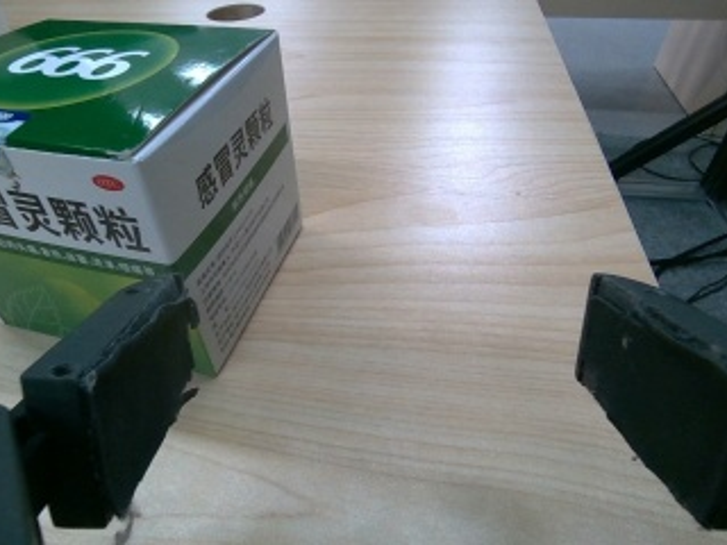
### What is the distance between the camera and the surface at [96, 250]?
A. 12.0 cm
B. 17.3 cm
A

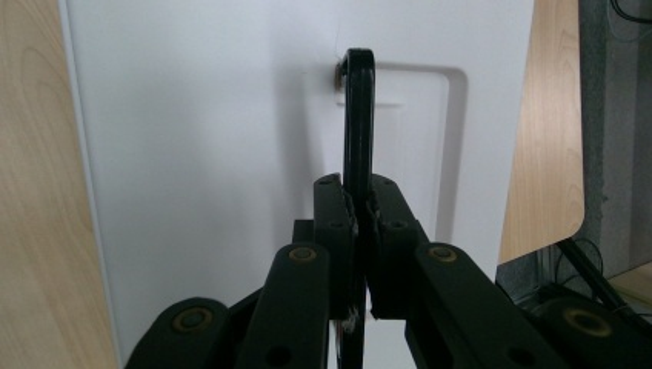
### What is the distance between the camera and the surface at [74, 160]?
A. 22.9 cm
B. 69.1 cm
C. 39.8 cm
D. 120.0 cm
A

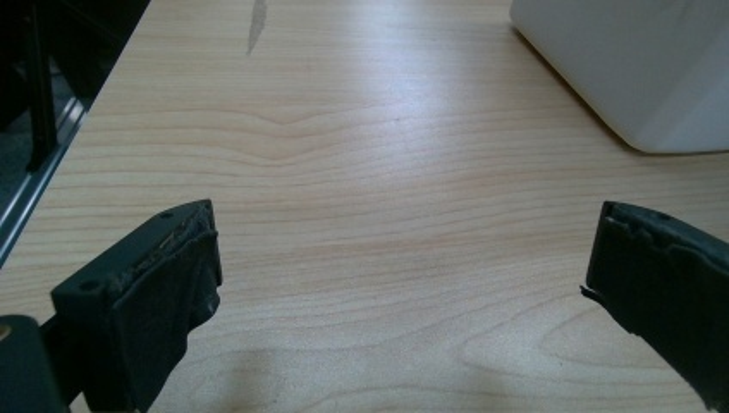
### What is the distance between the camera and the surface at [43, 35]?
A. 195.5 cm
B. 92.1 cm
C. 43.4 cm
B

